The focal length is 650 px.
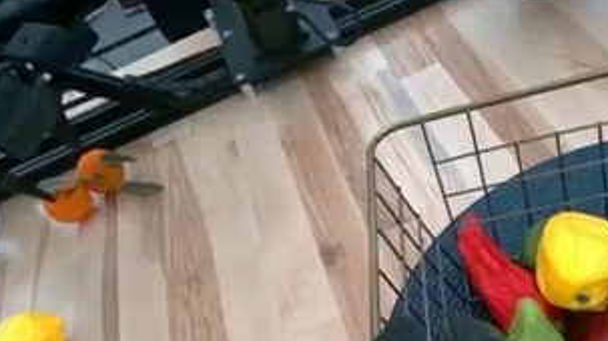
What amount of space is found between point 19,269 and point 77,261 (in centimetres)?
7.1

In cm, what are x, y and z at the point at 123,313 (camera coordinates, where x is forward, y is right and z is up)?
(56.6, -15.4, -12.4)

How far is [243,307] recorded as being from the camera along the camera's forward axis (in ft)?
1.700

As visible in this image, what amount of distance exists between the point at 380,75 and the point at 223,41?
215mm

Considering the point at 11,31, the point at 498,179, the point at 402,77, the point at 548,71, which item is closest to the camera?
the point at 498,179

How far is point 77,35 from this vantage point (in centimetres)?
58.9

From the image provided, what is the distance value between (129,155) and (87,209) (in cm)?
8.7

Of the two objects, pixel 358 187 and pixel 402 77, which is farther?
pixel 402 77

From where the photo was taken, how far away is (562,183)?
48.2 centimetres

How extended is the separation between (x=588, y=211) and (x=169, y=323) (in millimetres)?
342

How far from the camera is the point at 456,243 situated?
18.93 inches

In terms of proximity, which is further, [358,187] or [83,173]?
[83,173]

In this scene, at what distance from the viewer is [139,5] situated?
1.133 metres

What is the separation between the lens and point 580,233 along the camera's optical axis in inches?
13.87

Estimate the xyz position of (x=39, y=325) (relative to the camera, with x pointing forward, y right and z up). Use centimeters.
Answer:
(53.8, -21.3, -12.7)

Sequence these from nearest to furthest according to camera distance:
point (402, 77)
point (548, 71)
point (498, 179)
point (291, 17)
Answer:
point (498, 179) < point (548, 71) < point (402, 77) < point (291, 17)

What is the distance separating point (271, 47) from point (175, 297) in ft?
1.028

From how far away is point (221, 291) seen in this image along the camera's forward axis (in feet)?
1.775

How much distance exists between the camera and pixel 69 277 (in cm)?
63.0

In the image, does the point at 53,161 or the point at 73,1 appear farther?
the point at 73,1

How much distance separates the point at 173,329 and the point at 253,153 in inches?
8.17

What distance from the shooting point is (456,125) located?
0.582m

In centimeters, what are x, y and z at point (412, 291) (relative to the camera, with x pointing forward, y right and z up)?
(46.3, 8.0, -8.9)
